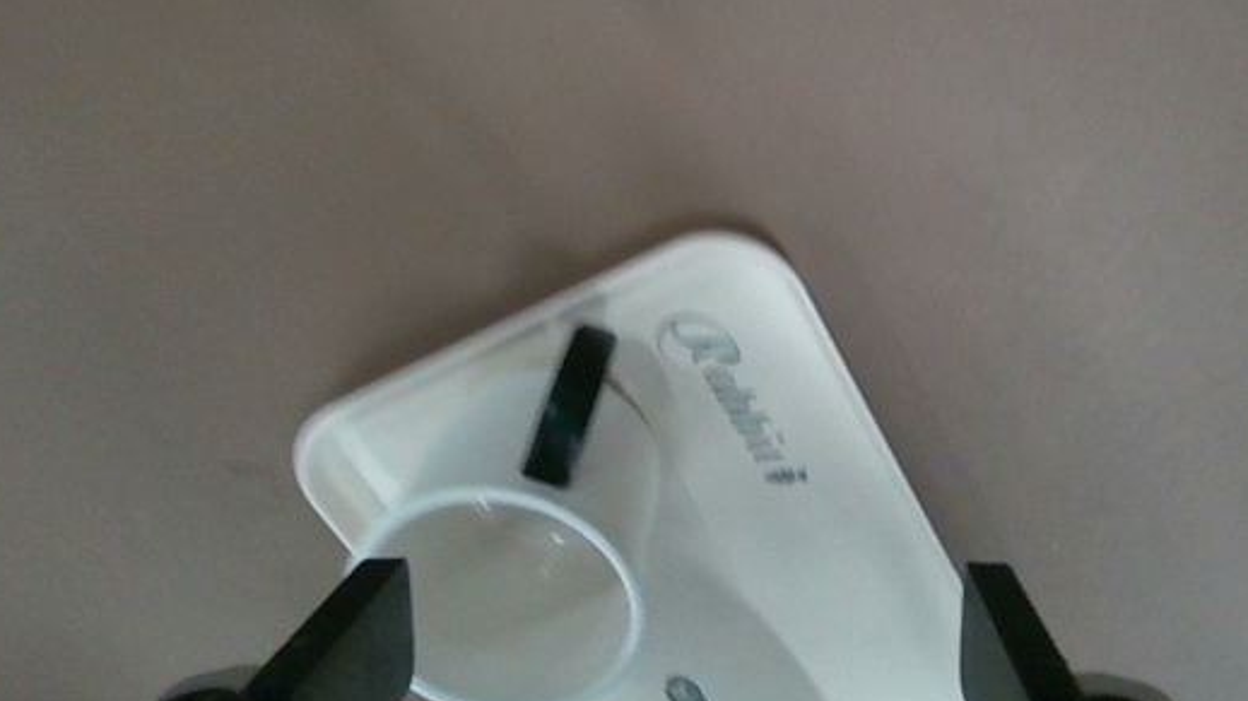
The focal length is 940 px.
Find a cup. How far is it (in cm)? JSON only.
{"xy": [521, 528], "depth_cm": 37.4}
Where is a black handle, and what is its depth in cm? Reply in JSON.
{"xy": [579, 381], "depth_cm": 29.4}
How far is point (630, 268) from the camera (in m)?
0.335
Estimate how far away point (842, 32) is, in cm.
31.0
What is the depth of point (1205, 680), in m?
0.415
